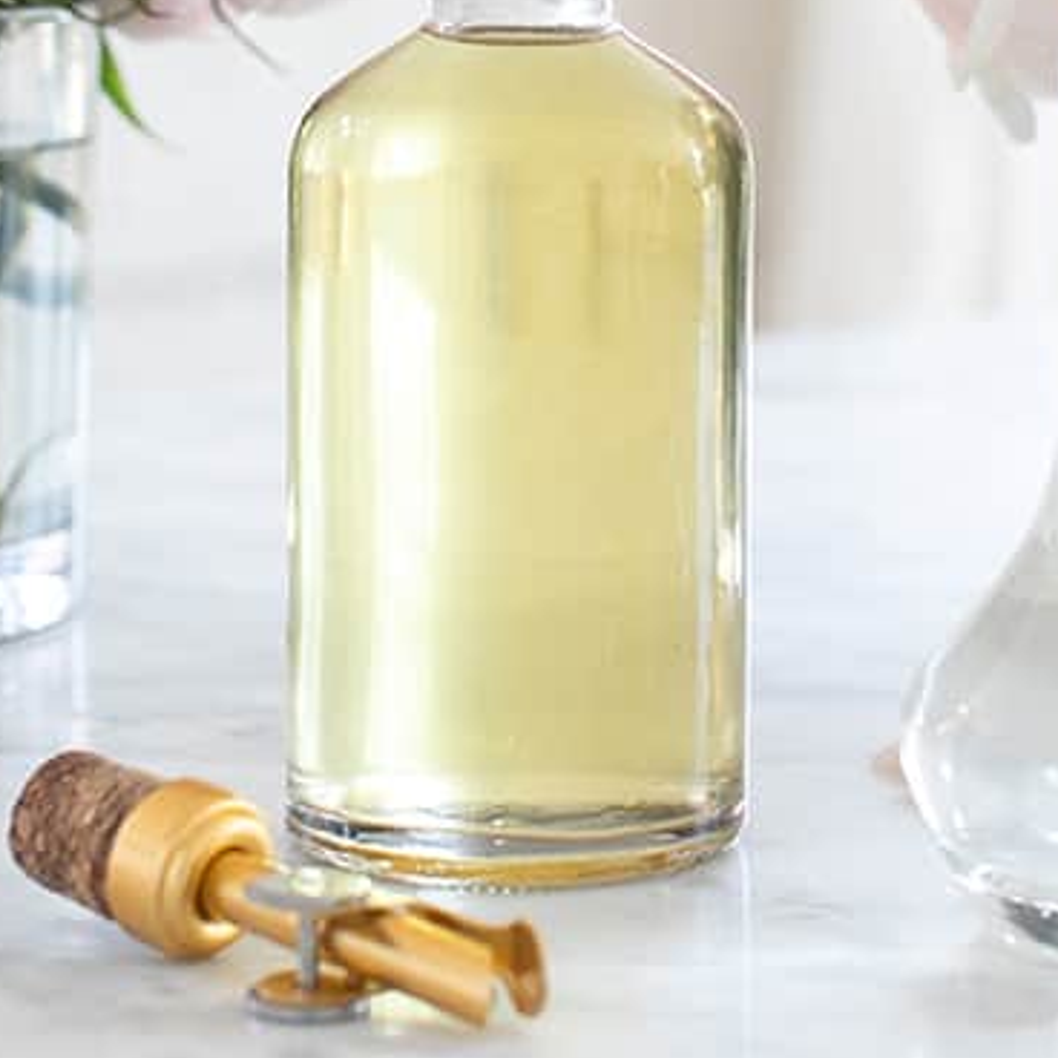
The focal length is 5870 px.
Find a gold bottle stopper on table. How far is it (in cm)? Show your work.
Position in the image: (242, 892)
Opposite edges: (15, 803), (544, 1001)
Size in pixels = sqrt((544 - 15)**2 + (1001 - 803)**2) = 565 px
Physical size ~ 8.7 cm
Distance = focal length * physical size / size in pixels = 5870 * 8.7 / 565 = 90.4 cm
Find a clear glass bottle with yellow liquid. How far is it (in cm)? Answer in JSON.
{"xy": [521, 415], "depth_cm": 94.9}
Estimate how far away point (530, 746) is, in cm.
94.8
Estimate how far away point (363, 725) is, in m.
0.950
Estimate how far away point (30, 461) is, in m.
1.131
